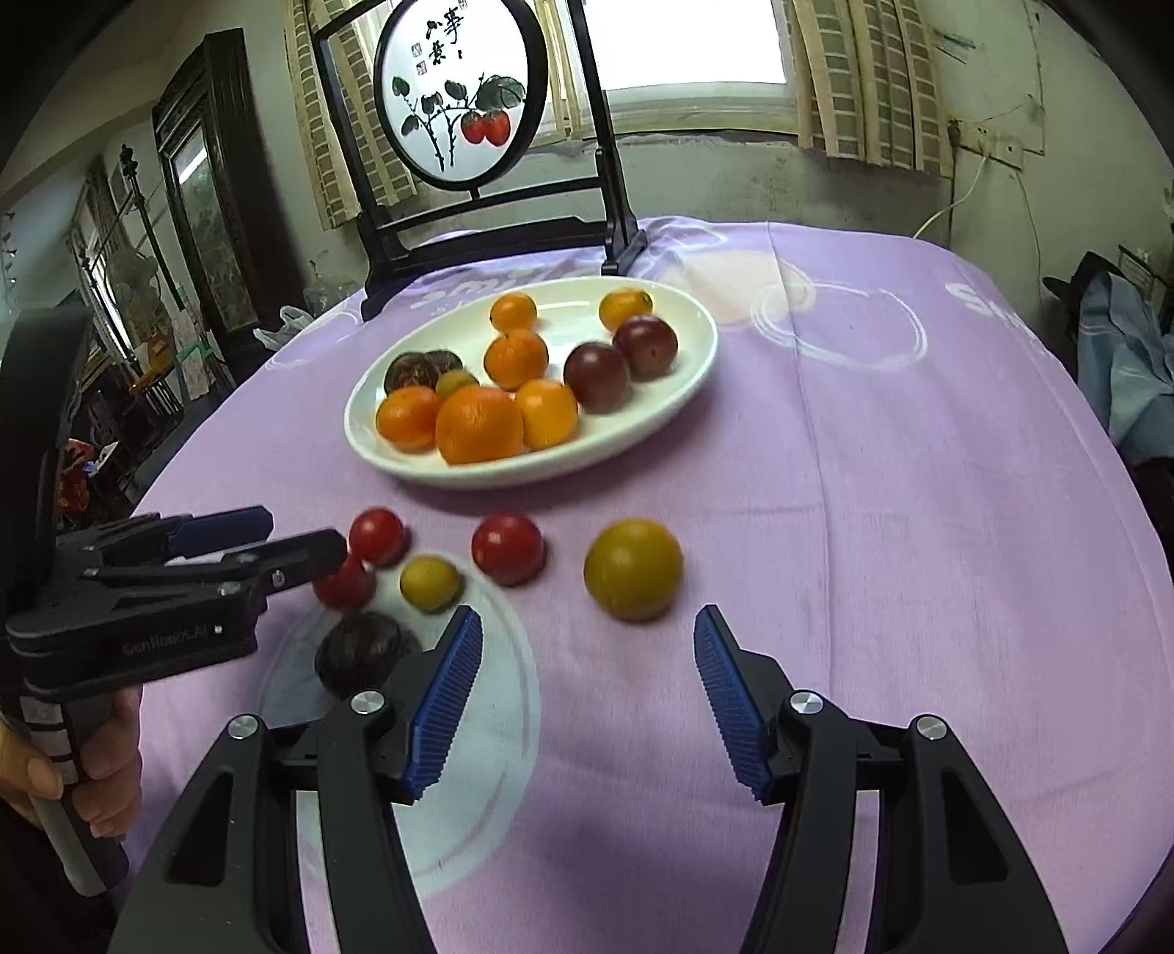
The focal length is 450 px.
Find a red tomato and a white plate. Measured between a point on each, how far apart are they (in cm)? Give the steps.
Red tomato: pixel (507, 541), depth ≈ 18.7 cm
White plate: pixel (569, 303), depth ≈ 36.6 cm
Offset across the image ≈ 18.8 cm
Depth offset = 36.6 − 18.7 = 17.9 cm
Straight-line distance = √(offset across the image² + depth offset²) = √(18.8² + 17.9²) = 26.0 cm
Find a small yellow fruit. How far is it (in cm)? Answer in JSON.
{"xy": [430, 584], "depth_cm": 18.8}
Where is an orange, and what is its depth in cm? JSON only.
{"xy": [478, 422], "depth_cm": 20.6}
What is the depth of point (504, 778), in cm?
14.1
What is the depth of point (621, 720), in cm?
15.1
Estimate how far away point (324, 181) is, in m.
0.830
